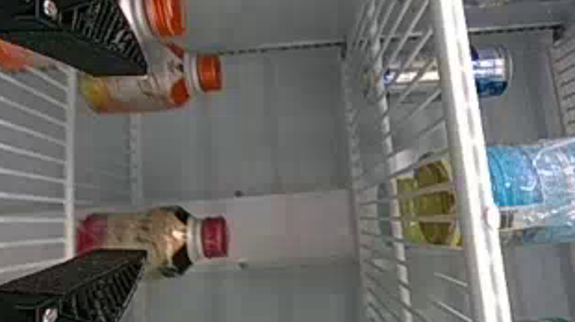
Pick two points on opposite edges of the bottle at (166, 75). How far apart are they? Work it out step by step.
True size ~ 13.3 cm
Edge pixels: (80, 83), (222, 70)
Size in pixels = sqrt((222 - 80)**2 + (83 - 70)**2) = 143 px
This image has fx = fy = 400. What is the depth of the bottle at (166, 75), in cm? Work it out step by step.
Depth = focal length * true size / size in pixels = 400 * 13.3 / 143 = 37.2 cm
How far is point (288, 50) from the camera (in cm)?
53.8
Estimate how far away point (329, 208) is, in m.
0.513
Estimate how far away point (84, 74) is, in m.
0.380
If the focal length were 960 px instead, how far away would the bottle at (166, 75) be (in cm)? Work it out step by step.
Depth = focal length * true size / size in pixels = 960 * 13.3 / 143 = 89.3 cm
